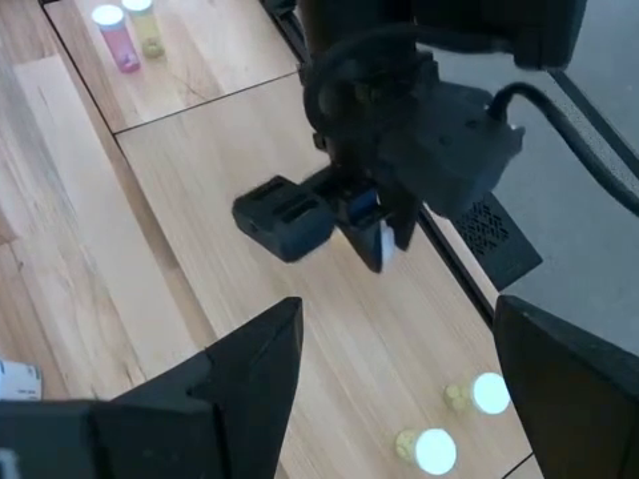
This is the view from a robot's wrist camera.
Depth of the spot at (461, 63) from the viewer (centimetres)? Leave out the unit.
172
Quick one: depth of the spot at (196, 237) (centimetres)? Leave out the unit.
37
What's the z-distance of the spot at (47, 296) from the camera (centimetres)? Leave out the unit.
38
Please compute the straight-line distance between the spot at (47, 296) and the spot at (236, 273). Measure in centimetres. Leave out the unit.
16
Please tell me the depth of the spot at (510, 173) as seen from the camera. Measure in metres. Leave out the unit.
1.51
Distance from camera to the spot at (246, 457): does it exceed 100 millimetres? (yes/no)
no
